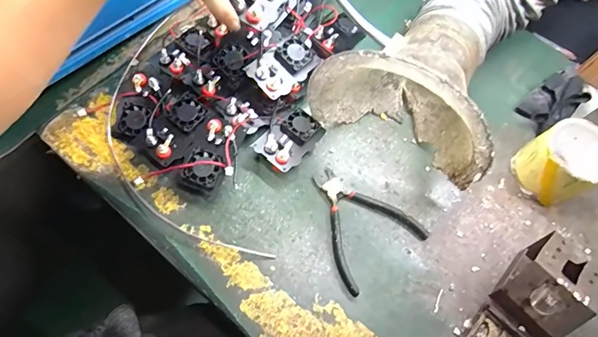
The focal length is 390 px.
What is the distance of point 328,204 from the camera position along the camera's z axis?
476mm

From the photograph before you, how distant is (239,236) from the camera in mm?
454

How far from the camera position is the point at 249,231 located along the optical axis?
45.7 centimetres

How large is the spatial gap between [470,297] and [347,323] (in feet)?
0.48

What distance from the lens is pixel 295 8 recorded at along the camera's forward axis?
55.4cm

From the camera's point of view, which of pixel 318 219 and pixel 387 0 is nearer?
pixel 318 219

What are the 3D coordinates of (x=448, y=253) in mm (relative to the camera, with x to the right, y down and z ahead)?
(179, 101, 463)

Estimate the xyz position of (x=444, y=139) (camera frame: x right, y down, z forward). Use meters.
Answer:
(0.183, -0.037, 0.490)

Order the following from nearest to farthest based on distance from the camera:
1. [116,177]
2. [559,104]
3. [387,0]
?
[116,177], [559,104], [387,0]

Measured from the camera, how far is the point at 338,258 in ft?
1.46

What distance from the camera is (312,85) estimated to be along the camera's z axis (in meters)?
0.46

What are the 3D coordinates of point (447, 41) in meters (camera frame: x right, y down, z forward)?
(0.171, -0.146, 0.447)

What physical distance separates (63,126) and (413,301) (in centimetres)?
47.3

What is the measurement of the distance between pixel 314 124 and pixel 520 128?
28.7 cm

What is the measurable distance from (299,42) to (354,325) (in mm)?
351

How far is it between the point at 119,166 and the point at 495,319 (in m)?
0.46

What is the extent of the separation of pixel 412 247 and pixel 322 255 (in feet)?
0.36

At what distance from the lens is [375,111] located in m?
0.53

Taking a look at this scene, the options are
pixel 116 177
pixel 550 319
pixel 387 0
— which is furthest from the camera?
pixel 387 0

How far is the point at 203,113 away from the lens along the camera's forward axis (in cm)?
47.8

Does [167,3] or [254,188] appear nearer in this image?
[254,188]

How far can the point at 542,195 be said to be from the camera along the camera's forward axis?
1.595ft

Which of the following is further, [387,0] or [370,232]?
[387,0]
